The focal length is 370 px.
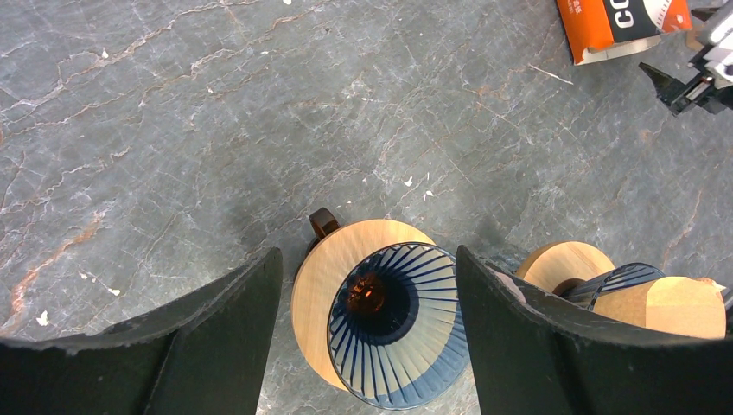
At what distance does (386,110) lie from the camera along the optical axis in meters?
0.369

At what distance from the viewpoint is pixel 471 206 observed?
1.301ft

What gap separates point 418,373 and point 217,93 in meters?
0.274

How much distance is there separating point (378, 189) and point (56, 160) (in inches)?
10.17

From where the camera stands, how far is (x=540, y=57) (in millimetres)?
437

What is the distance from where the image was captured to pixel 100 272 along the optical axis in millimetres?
285

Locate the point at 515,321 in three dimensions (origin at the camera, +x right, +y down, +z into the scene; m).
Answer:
(0.033, 0.026, 0.086)

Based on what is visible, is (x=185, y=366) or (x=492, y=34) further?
(x=492, y=34)

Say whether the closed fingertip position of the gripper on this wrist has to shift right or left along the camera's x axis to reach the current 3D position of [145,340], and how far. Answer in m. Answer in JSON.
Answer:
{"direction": "left", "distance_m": 0.036}

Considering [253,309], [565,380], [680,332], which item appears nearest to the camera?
[565,380]

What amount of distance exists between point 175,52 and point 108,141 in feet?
0.296

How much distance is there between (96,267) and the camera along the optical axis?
284mm

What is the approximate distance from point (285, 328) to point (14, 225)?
0.705ft

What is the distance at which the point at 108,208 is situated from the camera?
289mm

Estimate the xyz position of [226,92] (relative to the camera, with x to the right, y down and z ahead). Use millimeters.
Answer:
(-126, -100, 321)

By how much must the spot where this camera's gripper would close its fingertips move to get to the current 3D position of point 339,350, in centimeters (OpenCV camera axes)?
(-1.7, 6.1, 6.1)

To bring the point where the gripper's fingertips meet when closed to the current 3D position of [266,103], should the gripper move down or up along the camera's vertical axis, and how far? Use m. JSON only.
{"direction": "up", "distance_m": 0.112}

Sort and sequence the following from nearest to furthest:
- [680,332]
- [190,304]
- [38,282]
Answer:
[190,304] → [680,332] → [38,282]

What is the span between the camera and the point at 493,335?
0.334 ft

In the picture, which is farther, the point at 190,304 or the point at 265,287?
the point at 265,287

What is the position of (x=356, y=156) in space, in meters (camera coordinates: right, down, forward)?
(-0.015, -0.049, 0.357)

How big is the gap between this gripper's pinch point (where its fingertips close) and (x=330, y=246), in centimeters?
10.3

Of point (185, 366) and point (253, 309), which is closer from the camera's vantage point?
point (185, 366)

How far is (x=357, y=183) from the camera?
356 mm

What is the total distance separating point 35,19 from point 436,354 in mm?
384

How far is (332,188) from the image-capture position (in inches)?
13.70

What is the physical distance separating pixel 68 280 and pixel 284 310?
0.164 metres
